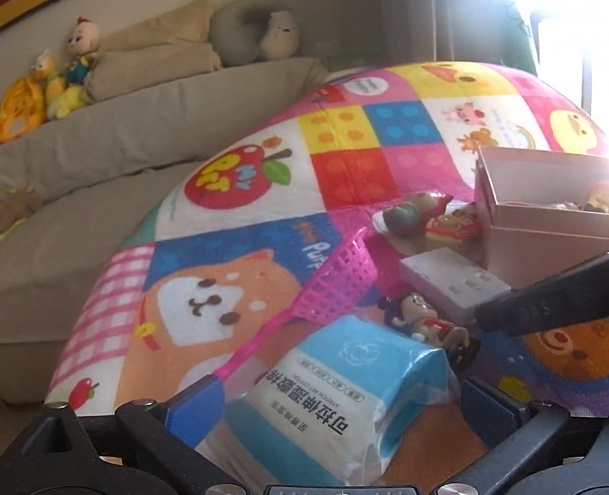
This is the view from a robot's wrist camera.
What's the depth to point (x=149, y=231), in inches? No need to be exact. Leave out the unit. 17
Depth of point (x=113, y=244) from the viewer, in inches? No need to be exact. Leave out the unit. 28
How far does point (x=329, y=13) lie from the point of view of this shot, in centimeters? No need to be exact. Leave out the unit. 125
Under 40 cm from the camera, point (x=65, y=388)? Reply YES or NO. YES
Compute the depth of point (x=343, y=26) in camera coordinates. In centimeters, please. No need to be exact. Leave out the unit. 127
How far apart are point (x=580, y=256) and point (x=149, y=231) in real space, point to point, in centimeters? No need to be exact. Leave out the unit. 43
